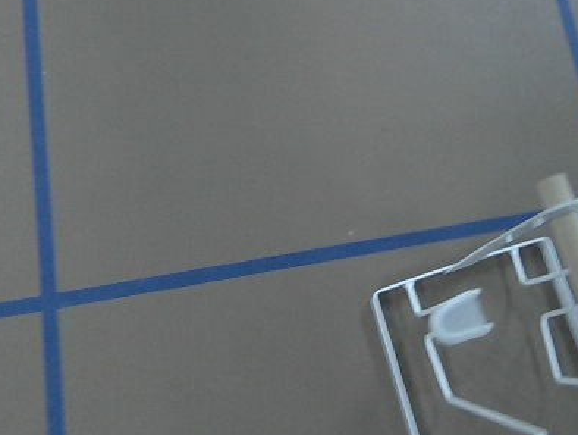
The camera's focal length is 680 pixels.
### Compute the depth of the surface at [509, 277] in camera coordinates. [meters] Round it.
0.49 m.

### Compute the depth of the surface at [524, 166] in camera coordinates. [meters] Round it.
0.53 m.

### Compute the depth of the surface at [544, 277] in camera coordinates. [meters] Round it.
0.48 m.

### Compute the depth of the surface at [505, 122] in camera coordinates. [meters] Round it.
0.54 m.

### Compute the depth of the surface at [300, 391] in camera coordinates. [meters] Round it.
0.46 m.

